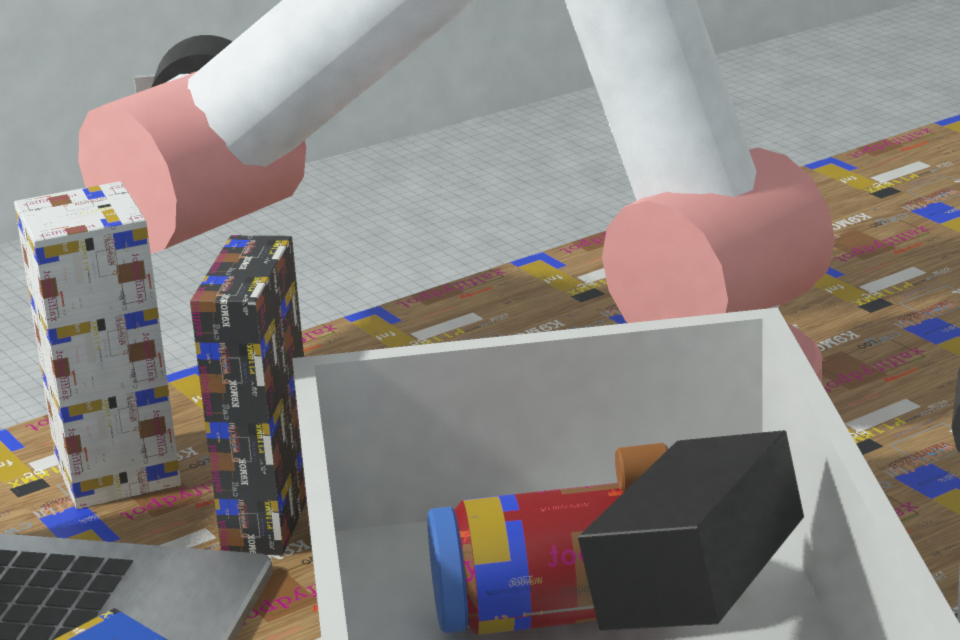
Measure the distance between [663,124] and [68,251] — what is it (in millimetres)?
384

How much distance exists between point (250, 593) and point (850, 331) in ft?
1.71

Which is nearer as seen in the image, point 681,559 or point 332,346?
point 681,559

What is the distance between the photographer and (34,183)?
3769mm

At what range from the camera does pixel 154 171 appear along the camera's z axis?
4.736 ft

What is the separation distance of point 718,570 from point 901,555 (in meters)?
0.09

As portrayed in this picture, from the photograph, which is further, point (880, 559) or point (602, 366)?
point (602, 366)

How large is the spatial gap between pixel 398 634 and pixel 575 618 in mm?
105

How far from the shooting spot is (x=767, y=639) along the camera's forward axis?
1245 millimetres

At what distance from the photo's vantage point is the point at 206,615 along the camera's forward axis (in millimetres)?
1282

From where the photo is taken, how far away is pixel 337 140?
4055 mm

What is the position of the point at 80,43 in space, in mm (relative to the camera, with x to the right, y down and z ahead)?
(-675, -467, 3722)

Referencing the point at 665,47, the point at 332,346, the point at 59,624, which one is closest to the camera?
the point at 59,624

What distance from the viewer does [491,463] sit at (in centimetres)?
136.9

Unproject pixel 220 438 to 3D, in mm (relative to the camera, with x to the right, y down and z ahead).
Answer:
(-156, 71, 1328)

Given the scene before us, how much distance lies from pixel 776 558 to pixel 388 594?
0.765 feet

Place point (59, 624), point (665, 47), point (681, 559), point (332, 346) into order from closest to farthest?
point (681, 559) → point (59, 624) → point (665, 47) → point (332, 346)

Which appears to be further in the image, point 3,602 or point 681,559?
point 3,602

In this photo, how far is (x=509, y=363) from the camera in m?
1.34

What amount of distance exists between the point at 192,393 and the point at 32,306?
6.83 inches

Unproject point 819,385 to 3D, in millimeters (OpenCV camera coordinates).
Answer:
(195, 38, 1266)

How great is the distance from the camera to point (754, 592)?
4.227ft

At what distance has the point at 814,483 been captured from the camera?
4.121 feet
